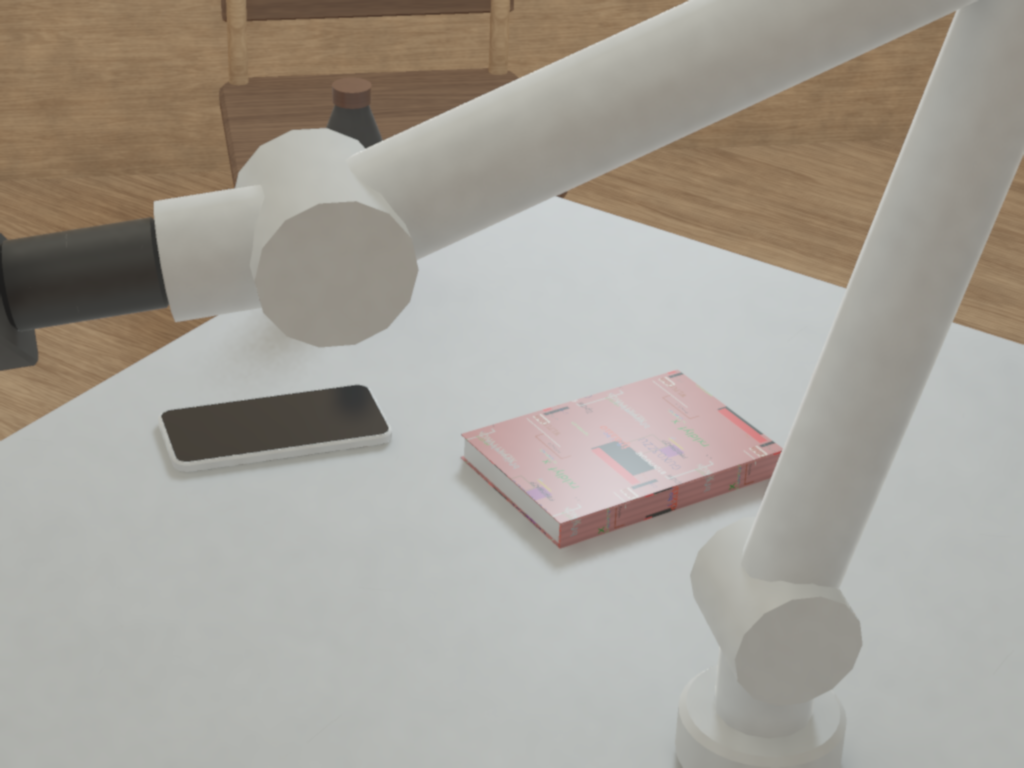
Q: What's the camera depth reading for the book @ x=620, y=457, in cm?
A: 144 cm
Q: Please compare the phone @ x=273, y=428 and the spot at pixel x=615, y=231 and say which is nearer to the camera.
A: the phone @ x=273, y=428
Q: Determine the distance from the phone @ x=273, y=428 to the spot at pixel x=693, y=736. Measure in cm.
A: 43 cm
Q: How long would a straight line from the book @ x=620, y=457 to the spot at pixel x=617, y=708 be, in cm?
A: 24 cm
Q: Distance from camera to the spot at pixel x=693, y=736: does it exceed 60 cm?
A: yes
